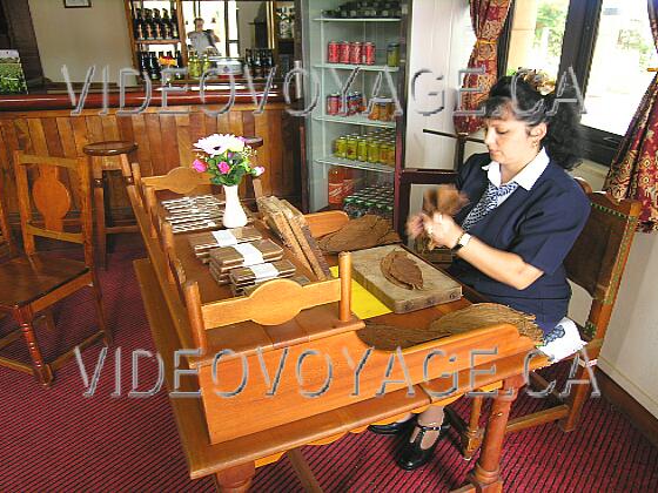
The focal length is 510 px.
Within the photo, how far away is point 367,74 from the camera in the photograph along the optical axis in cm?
353

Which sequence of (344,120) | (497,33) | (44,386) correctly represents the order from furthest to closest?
1. (344,120)
2. (497,33)
3. (44,386)

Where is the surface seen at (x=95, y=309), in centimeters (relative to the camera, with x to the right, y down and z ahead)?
(-115, 31, 259)

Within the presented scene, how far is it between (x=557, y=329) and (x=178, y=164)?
9.79 feet

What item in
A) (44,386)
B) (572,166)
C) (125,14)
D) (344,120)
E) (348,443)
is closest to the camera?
(572,166)

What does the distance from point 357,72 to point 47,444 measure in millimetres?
2719

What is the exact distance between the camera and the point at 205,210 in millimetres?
1645

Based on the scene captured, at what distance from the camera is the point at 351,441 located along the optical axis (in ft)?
6.40

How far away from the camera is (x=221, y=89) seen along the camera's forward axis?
373cm

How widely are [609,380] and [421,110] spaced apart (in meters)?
1.72

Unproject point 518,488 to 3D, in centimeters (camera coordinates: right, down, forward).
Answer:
(65, 83, 173)

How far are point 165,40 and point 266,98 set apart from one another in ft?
9.92

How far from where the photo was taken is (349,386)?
1.03 metres

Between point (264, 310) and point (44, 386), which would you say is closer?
point (264, 310)

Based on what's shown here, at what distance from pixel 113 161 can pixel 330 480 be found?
2.45 m

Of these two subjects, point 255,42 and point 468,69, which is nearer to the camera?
point 468,69

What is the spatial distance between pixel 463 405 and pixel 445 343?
1168 mm

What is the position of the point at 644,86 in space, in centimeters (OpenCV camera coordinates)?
(127, -65, 202)

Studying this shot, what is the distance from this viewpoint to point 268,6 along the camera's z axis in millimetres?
6199

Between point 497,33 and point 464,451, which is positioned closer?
point 464,451

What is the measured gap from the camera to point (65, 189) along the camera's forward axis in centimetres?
231

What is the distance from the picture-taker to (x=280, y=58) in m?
5.37

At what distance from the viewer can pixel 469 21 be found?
295cm
